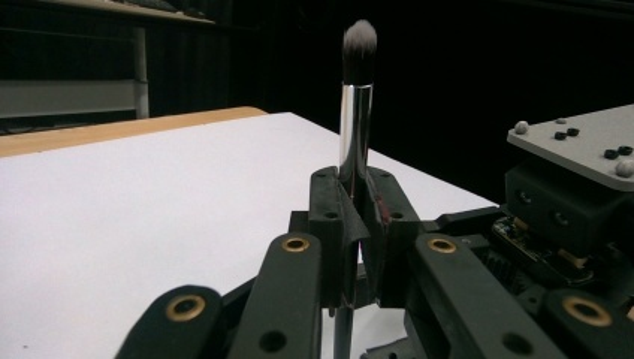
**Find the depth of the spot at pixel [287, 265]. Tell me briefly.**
Roughly 66 mm from the viewpoint.

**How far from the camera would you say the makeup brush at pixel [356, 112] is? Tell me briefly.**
It's about 90 mm away.

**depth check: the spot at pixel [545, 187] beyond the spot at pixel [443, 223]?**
nope

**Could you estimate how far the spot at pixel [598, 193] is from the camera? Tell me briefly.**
Maybe 131 mm.

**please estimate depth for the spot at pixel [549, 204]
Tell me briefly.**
The depth is 141 mm.

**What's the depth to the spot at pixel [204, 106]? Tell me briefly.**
It's roughly 2152 mm from the lens.

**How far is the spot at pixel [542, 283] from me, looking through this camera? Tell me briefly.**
The spot at pixel [542, 283] sits about 147 mm away.

